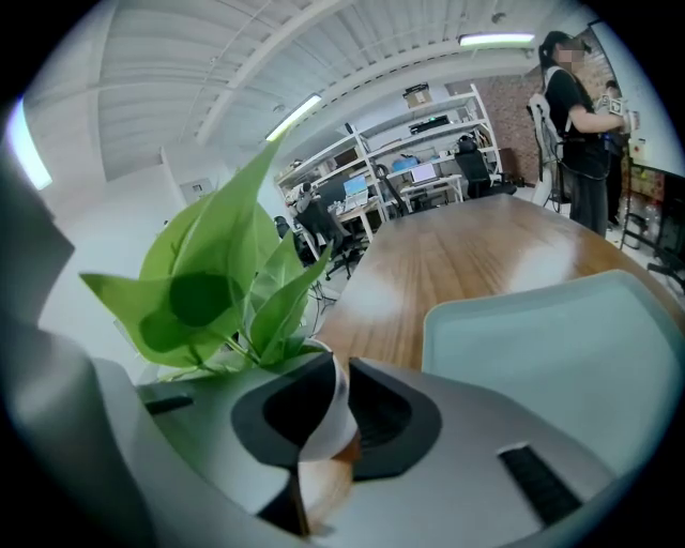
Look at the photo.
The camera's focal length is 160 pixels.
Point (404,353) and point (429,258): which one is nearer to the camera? Point (404,353)
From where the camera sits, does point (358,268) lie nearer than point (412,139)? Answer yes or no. Yes
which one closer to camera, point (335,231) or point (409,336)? Point (409,336)
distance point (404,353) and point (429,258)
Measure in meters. Approx. 0.229 metres
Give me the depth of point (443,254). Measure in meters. Approx. 0.315 metres
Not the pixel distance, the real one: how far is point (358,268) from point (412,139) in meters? Approx. 2.550 metres
